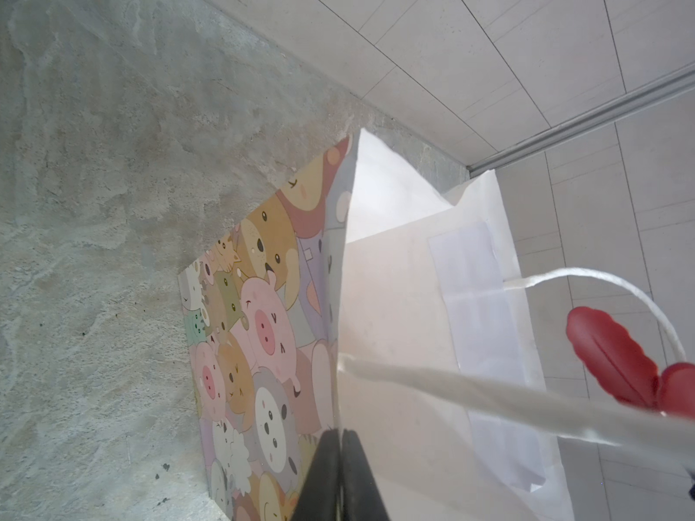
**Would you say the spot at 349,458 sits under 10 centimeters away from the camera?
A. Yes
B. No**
A

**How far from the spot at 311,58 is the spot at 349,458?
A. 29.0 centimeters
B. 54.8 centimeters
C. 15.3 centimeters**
B

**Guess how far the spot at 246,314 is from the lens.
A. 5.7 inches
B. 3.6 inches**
A

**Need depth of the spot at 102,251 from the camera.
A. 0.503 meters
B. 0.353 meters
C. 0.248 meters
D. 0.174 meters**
C

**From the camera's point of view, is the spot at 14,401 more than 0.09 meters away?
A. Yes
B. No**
A

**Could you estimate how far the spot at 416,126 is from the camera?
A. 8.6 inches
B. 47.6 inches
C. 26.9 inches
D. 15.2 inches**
C

